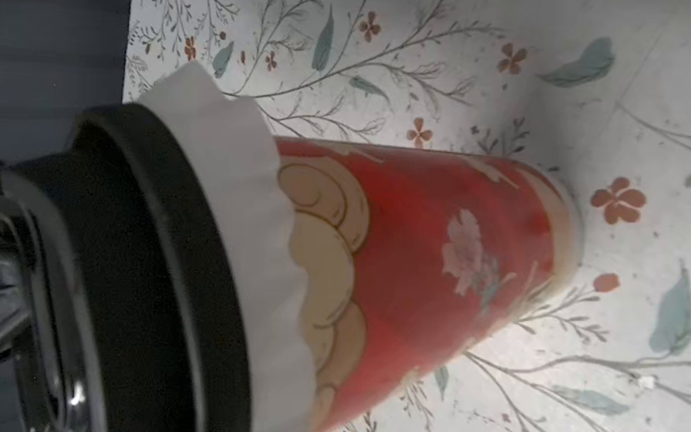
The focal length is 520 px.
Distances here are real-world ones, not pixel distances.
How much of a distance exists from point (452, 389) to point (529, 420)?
0.128 ft

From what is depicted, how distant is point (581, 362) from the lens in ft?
0.712

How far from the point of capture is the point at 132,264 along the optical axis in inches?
3.21

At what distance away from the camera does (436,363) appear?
144 mm

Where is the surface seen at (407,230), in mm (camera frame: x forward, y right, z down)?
(126, 14, 3)

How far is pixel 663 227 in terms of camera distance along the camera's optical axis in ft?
0.634

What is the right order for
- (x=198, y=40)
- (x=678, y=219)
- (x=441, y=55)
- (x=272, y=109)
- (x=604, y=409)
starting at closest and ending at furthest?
(x=678, y=219) → (x=604, y=409) → (x=441, y=55) → (x=272, y=109) → (x=198, y=40)

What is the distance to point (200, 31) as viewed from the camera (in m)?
0.400

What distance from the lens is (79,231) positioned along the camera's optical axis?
0.079 metres

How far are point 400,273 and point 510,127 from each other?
133 millimetres

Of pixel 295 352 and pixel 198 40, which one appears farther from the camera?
pixel 198 40

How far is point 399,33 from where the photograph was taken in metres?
0.266

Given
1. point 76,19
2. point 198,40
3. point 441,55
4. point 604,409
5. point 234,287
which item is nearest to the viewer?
point 234,287

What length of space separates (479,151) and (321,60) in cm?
11.7

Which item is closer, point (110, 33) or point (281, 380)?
point (281, 380)

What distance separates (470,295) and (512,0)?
0.452ft

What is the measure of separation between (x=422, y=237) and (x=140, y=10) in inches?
17.39

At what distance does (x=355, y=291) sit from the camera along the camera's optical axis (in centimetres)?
10.8

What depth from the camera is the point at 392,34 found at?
26.9cm

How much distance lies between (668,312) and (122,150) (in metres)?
0.191

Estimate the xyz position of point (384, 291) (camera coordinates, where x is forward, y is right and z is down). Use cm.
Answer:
(11.4, 0.8, 1.5)

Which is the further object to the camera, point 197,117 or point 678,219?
point 678,219

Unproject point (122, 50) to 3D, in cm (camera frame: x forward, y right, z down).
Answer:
(54.3, -24.4, -16.8)
